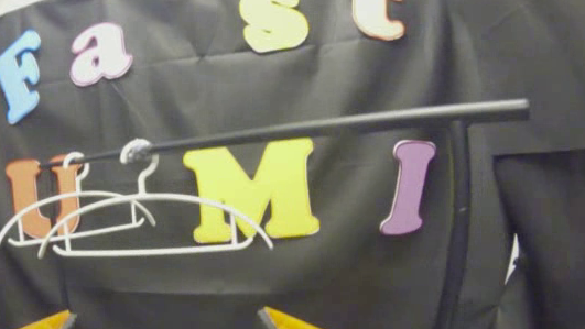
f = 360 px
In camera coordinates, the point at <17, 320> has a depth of 86.9 cm.
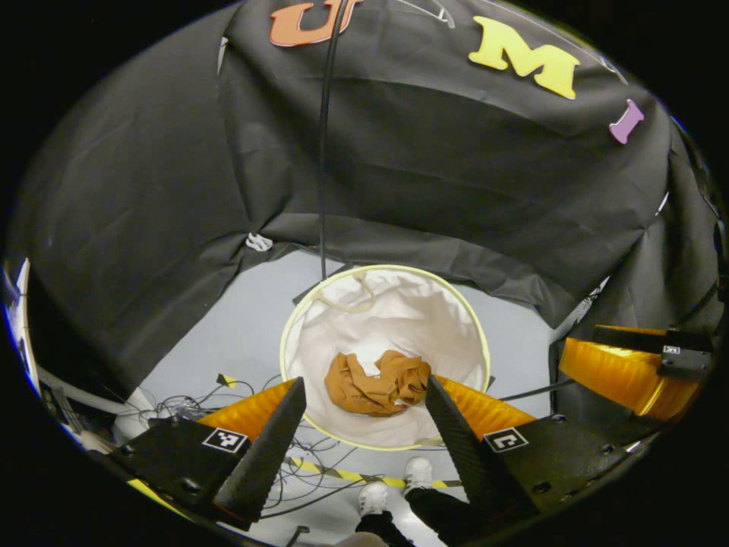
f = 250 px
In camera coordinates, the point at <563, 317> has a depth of 82.0 cm.
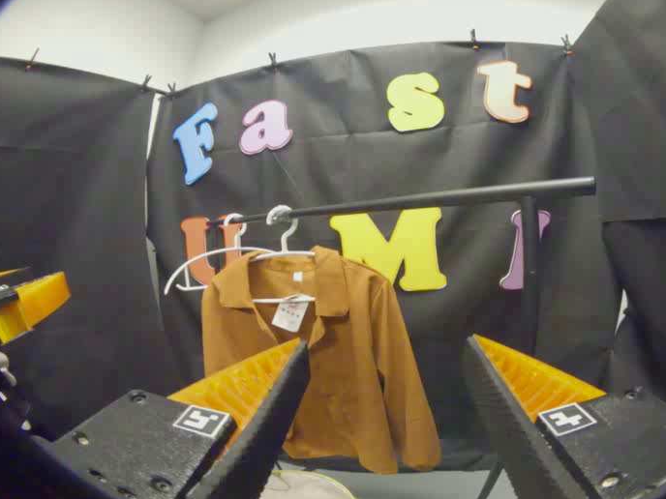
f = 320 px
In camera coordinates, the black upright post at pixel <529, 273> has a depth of 24.3 cm.
